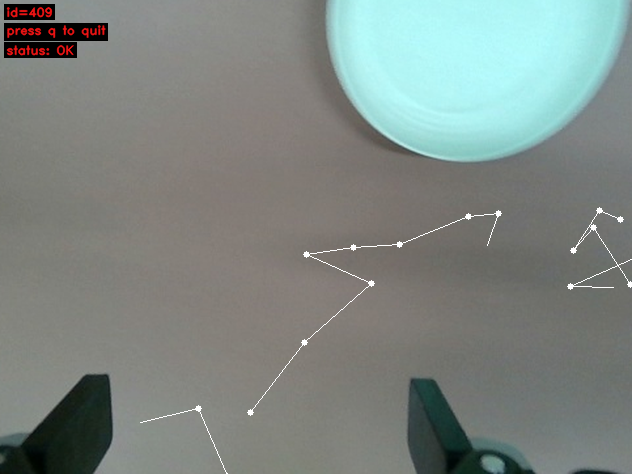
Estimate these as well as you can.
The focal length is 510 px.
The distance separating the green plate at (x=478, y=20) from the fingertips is 358 mm.
